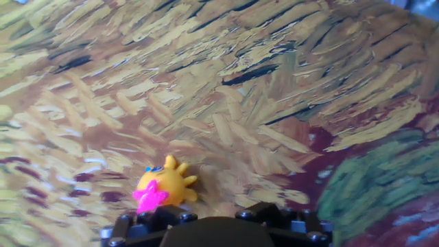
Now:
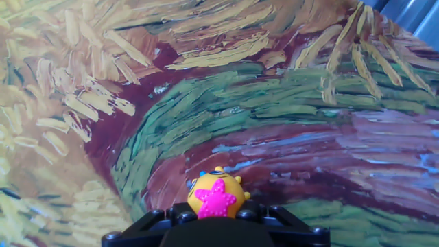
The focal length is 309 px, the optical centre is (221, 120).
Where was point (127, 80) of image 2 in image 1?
[290, 170]
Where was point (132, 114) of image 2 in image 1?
[304, 202]
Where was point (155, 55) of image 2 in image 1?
[311, 141]
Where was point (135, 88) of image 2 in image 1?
[301, 177]
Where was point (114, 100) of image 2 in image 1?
[283, 192]
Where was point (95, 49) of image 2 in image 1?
[251, 146]
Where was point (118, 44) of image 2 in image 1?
[272, 138]
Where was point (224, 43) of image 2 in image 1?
[377, 116]
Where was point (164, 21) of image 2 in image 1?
[311, 106]
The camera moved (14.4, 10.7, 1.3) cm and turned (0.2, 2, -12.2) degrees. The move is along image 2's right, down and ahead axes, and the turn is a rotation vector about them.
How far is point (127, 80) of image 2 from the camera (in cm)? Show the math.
In image 1: (290, 170)
Lens distortion: small
Corrected for the turn = (290, 170) rotated by (-0.2, -2, 12.2) degrees = (267, 183)
Shift in x = 267 - 127 = 140 px
Pixels from centre = 267 - 221 = 46 px
Depth = (focal length * move right - pixels from centre * move ahead) / shift = (309 * 14.4 - 46 * 1.3) / 140 = (4449.6 - 59.8) / 140 = 4389.8 / 140 = 31.4 cm
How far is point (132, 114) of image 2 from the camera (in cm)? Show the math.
In image 1: (304, 202)
Lens distortion: small
Corrected for the turn = (304, 202) rotated by (-0.2, -2, 12.2) degrees = (274, 217)
Shift in x = 274 - 132 = 142 px
Pixels from centre = 274 - 221 = 53 px
Depth = (focal length * move right - pixels from centre * move ahead) / shift = (309 * 14.4 - 53 * 1.3) / 142 = (4449.6 - 68.9) / 142 = 4380.7 / 142 = 30.8 cm
